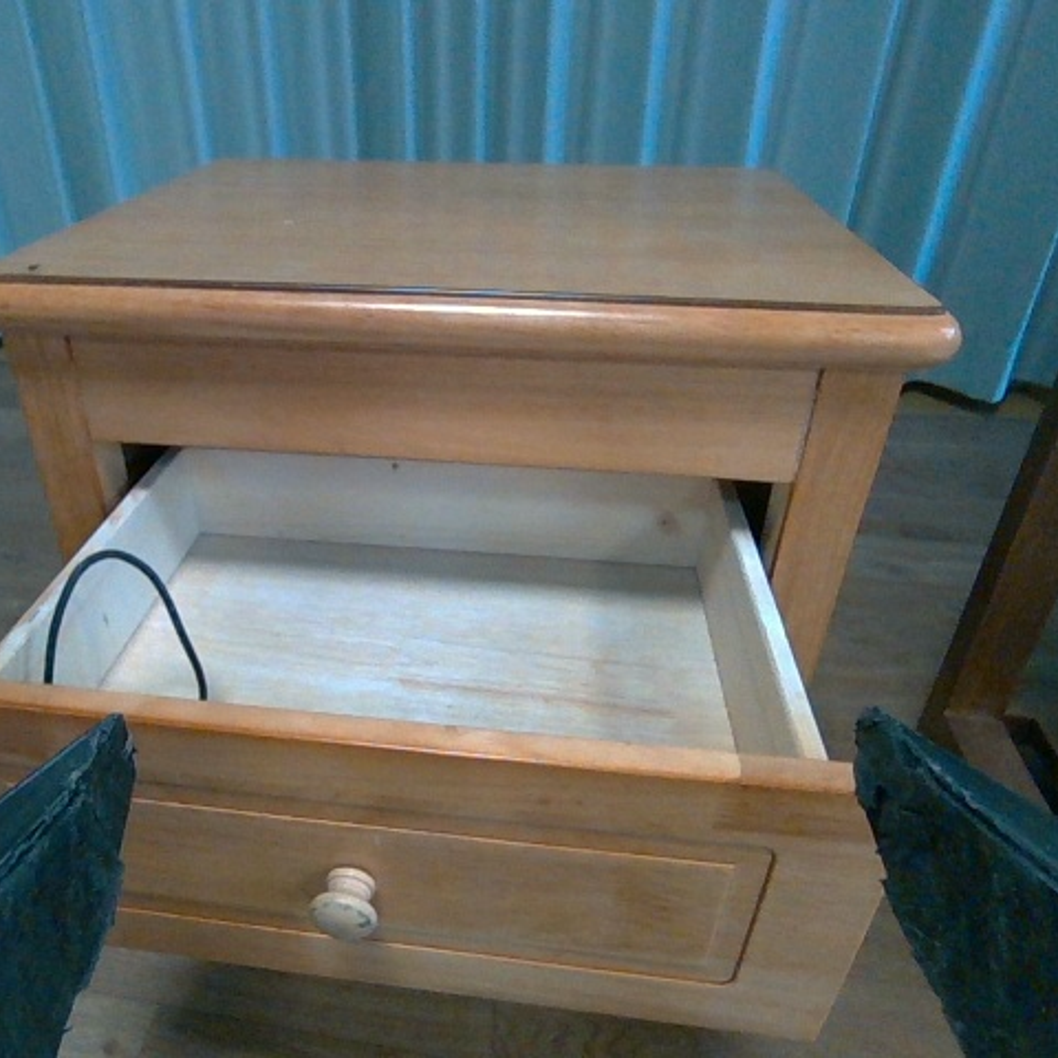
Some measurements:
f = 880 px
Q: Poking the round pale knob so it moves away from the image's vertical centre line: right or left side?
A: right
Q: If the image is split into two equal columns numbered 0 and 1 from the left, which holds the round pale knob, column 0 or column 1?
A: column 0
